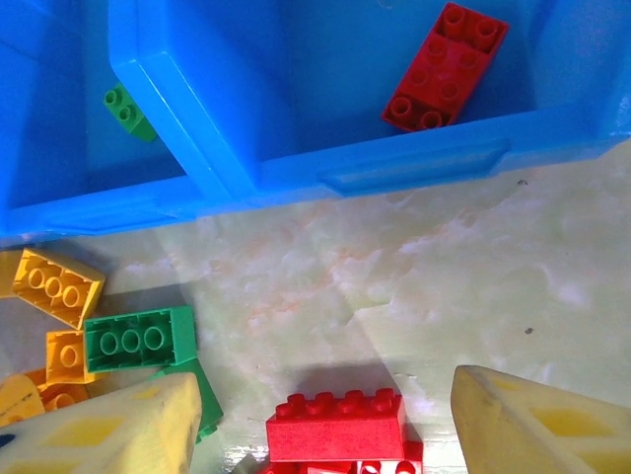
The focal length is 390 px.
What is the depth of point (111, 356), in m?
0.231
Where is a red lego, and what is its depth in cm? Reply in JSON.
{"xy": [458, 49], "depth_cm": 18.0}
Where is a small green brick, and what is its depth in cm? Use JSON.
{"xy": [211, 410], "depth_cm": 22.0}
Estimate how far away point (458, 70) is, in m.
0.179
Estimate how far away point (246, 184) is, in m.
0.163
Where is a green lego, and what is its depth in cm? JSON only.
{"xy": [119, 103], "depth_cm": 23.5}
